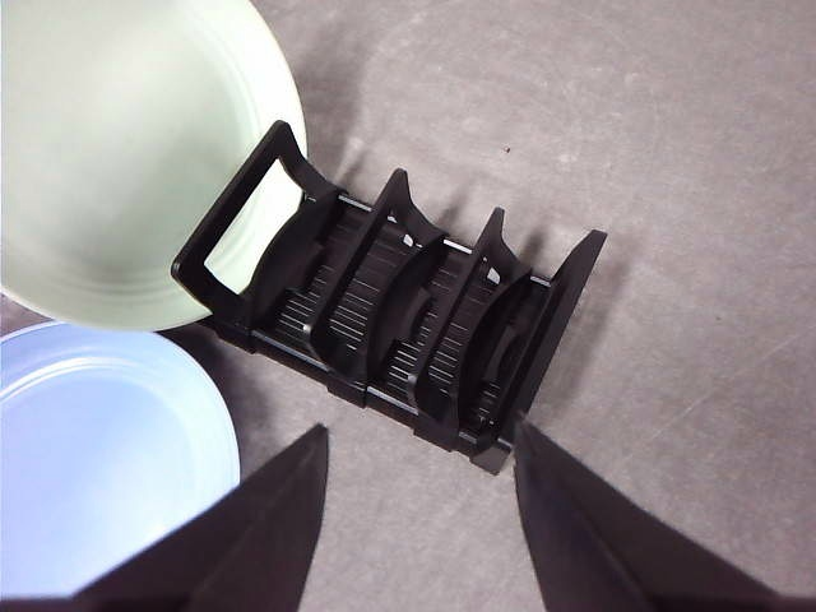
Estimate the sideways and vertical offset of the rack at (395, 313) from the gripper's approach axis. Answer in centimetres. You'd move 1.3 cm left and 5.2 cm down.
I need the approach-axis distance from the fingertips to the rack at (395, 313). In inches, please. Roughly 7.9 in ahead of the tips.
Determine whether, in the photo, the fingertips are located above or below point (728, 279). In the photo, the fingertips are below point (728, 279).
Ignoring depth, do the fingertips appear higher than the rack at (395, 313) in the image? No.
